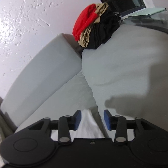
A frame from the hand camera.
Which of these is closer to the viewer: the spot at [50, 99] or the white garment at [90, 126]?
white garment at [90, 126]
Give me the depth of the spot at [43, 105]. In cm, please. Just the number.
54.8
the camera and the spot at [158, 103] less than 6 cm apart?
Nope.
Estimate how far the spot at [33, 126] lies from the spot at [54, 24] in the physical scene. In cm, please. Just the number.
68.1
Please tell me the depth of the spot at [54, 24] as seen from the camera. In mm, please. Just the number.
553
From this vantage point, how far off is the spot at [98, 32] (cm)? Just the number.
36.5
